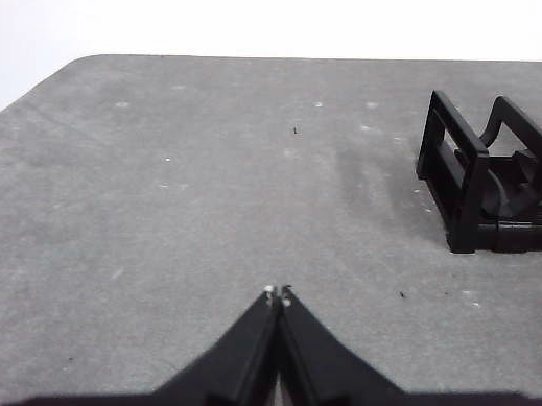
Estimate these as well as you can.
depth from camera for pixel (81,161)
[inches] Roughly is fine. 18
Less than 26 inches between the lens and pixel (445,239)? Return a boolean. True
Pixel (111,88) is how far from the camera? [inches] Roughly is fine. 24
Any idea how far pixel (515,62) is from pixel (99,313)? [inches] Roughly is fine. 27
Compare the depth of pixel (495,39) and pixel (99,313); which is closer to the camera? pixel (99,313)
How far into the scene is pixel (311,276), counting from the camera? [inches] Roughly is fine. 12
